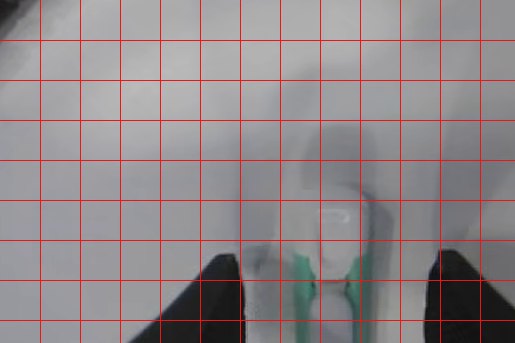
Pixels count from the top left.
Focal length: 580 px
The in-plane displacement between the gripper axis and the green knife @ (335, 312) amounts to 0.000 m to the right and 0.007 m down.
